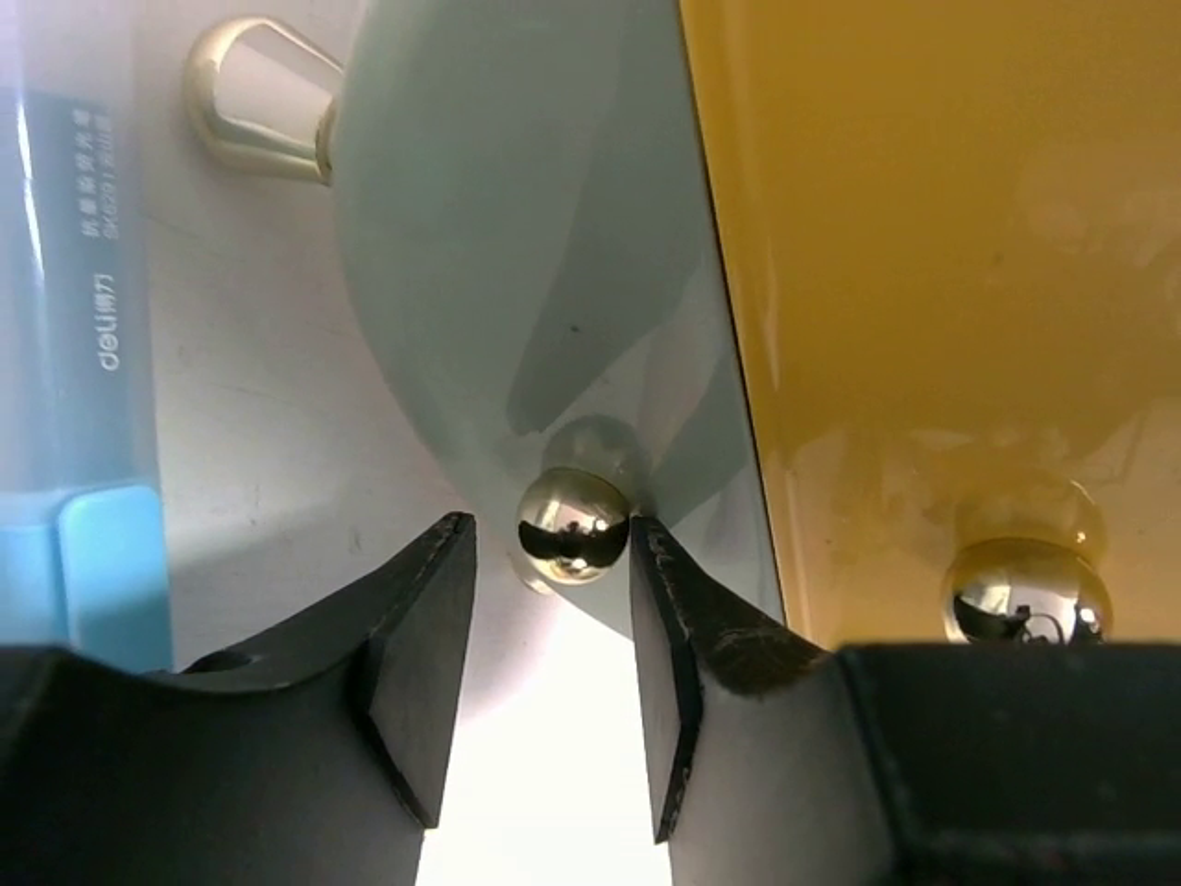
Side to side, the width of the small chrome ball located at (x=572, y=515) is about 2.1 centimeters.
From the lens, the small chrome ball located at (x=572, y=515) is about 13.5 centimeters away.
